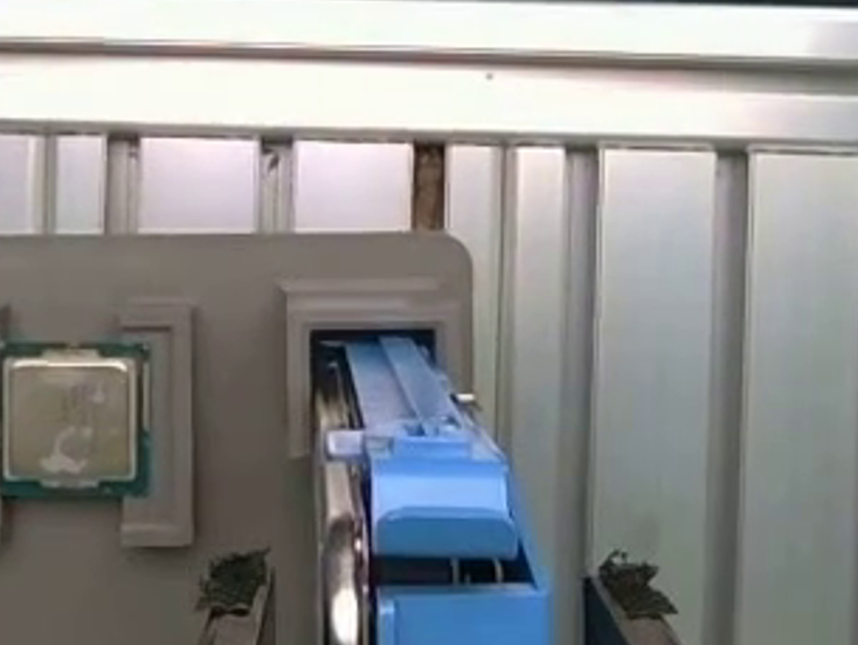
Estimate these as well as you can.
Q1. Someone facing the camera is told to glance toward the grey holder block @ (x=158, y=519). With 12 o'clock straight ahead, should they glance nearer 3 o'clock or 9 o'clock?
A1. 3 o'clock

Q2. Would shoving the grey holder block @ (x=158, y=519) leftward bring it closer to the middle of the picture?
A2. no

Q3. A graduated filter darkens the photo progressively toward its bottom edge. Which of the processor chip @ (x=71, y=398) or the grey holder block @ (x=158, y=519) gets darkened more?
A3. the grey holder block

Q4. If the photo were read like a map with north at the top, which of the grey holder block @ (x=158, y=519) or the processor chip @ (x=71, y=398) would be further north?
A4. the processor chip

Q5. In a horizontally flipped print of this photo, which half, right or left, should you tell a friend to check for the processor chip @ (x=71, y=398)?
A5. right

